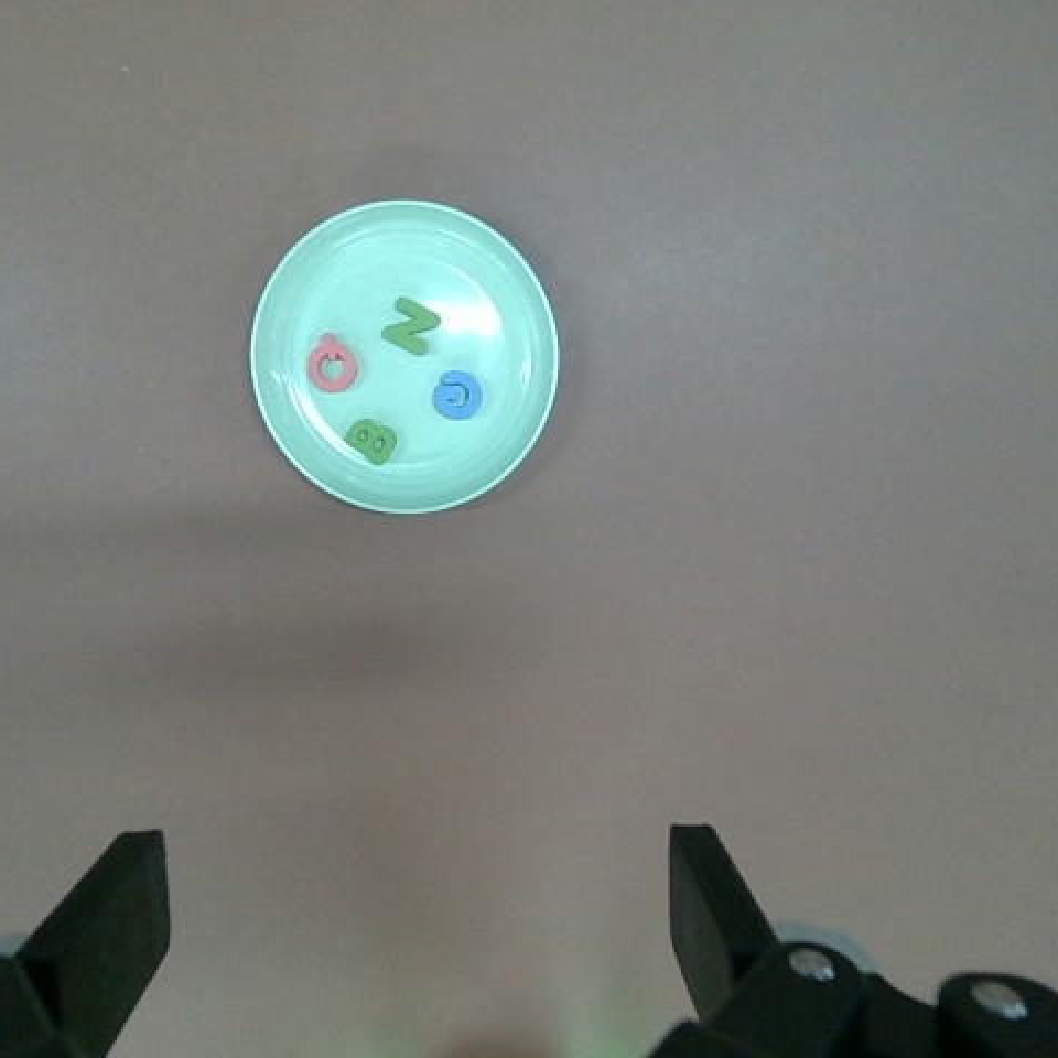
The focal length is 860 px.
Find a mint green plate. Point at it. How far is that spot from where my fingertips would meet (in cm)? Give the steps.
Where the fingertips would meet: at (418, 843), depth ≈ 16.4 cm
Mint green plate: at (494, 283), depth ≈ 55.5 cm
Ahead = object depth - fingertip depth = 55.5 - 16.4 = 39.1 cm
Right of the fingertips ≈ 2.4 cm
Down from the fingertips ≈ -22.2 cm
Straight-line distance = sqrt(ahead^2 + right^2 + down^2) = sqrt(39.1^2 + 2.4^2 + (-22.2)^2) = 45.0 cm
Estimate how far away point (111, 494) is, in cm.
59.3
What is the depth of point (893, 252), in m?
0.55
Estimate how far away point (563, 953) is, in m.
0.65
